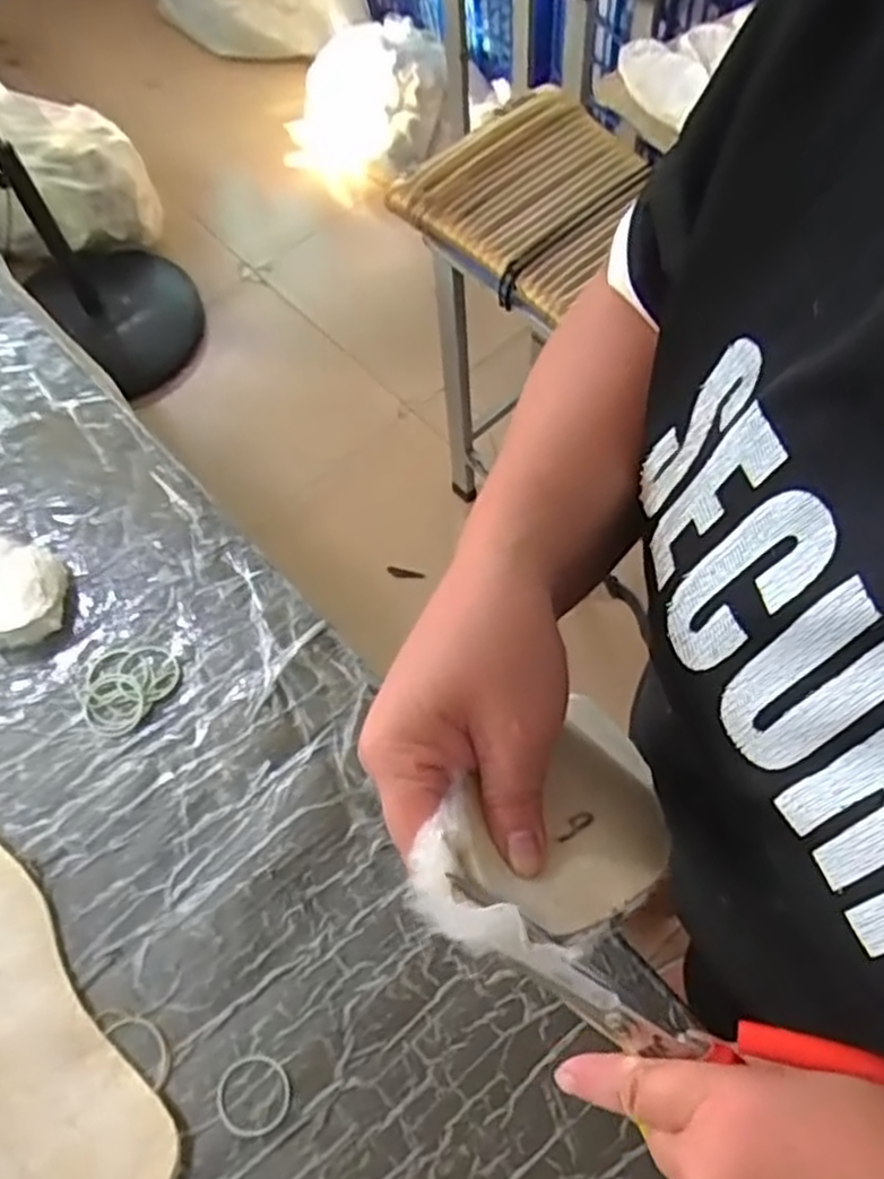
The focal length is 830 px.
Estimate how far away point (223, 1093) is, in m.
0.477
